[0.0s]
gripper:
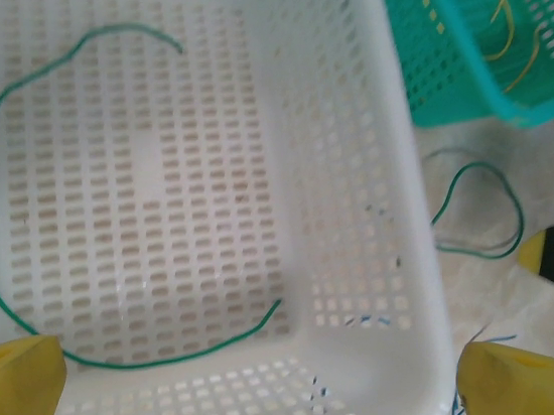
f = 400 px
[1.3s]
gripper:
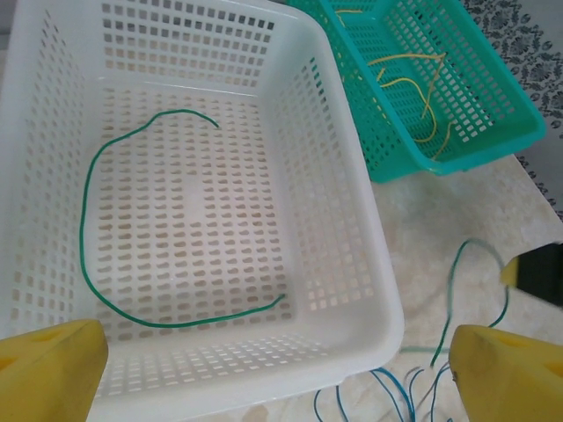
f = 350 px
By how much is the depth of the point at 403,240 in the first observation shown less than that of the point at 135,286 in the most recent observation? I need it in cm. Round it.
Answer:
9
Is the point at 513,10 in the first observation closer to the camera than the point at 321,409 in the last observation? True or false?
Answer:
False
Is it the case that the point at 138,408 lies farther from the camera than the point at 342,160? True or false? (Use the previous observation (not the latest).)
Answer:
False
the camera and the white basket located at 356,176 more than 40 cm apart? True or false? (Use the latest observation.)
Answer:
False
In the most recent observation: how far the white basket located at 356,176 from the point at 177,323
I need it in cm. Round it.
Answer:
20
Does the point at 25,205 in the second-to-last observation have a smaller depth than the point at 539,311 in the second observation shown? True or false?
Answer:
True
